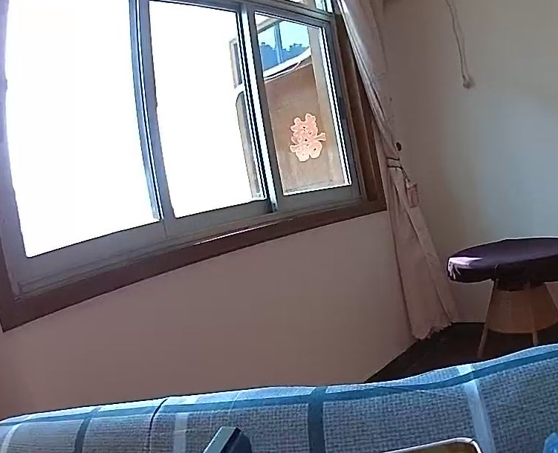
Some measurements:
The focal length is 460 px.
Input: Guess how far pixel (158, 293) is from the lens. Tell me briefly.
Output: Estimated at 4.5 feet.
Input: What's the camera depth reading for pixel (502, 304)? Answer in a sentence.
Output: That's 5.8 feet.
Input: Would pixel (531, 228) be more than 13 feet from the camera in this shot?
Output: No.
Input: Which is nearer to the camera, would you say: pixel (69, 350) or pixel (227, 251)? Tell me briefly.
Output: Pixel (69, 350), I think.
